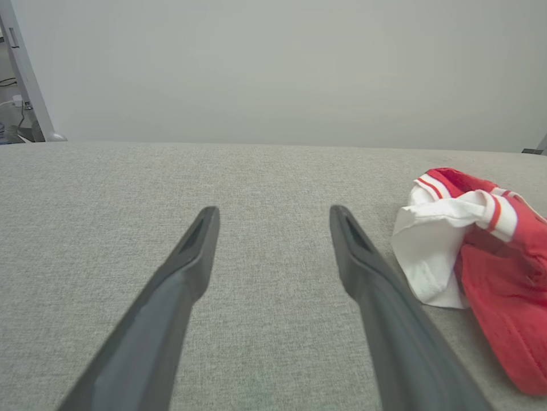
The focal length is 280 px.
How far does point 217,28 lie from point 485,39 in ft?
1.716

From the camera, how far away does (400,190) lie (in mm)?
326

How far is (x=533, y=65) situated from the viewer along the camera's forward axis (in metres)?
0.572

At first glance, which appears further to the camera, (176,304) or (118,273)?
(118,273)

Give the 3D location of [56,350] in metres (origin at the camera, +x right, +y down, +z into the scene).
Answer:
(-0.128, 0.085, 0.156)

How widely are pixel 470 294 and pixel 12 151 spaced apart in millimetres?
498

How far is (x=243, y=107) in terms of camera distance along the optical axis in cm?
58.9

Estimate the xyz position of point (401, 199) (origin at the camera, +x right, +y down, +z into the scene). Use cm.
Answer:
(14.1, -0.7, 31.2)

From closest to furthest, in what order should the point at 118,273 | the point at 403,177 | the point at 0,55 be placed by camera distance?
the point at 118,273 < the point at 403,177 < the point at 0,55

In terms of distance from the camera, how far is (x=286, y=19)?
1.608 feet

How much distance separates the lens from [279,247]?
23.4cm

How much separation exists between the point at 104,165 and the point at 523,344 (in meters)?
0.390

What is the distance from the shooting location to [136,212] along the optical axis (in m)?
0.249

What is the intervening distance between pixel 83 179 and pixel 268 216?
0.200 meters

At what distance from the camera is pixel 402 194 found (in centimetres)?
32.0

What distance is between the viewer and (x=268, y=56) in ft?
1.736

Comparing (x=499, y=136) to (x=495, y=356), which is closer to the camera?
(x=495, y=356)

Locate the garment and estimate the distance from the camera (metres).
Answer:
(528, 274), 0.168 metres
